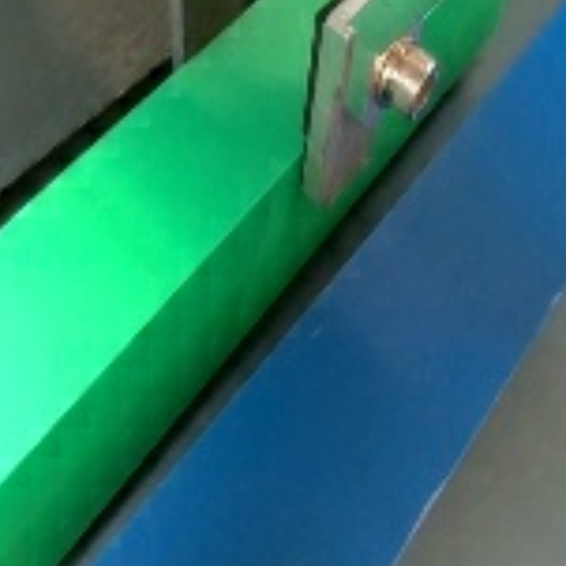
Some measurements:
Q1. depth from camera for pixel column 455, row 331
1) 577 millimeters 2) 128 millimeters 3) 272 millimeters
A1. 2

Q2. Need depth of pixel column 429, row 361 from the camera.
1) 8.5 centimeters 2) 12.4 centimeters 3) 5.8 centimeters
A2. 2

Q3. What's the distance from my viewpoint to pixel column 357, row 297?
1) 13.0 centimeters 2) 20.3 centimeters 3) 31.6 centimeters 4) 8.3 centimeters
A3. 1

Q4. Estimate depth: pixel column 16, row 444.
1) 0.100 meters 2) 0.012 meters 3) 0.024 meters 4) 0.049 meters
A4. 1

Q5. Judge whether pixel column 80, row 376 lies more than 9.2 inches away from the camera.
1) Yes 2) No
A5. 2

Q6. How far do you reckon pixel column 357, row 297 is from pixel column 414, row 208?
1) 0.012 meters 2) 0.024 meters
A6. 2

